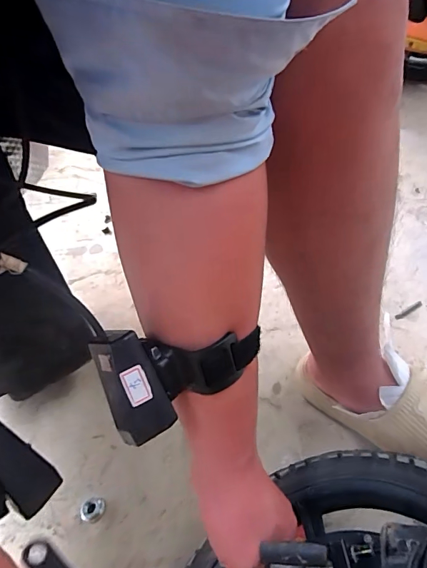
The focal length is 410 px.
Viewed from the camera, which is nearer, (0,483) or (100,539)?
(0,483)

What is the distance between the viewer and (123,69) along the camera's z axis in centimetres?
19.4

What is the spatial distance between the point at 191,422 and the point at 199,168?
0.597ft

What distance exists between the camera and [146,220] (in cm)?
25.1

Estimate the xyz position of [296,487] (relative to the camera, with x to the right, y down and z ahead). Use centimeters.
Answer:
(8.7, 20.4, 40.8)

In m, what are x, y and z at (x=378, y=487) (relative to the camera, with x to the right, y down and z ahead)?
(0.156, 0.190, 0.367)

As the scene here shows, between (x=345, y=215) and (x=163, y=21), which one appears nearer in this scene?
(x=163, y=21)

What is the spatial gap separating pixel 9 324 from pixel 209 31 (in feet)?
1.425

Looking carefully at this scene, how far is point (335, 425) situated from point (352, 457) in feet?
0.533

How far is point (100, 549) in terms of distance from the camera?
1.612 feet

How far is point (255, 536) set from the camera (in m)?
0.301

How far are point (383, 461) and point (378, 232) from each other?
219 millimetres

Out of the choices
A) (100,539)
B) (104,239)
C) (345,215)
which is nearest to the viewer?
(345,215)

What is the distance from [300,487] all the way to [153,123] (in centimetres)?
36.4

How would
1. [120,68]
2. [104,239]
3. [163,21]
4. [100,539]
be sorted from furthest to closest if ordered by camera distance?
[104,239]
[100,539]
[120,68]
[163,21]

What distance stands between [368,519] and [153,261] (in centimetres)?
41.8

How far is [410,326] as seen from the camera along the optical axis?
2.128ft

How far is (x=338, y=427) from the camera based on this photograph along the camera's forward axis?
0.550 metres

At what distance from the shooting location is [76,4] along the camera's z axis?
0.637ft

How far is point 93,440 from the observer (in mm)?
583

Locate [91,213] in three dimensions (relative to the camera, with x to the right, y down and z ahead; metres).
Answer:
(-0.242, -0.148, 0.892)

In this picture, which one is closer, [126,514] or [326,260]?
[326,260]

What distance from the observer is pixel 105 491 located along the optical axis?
0.538 meters
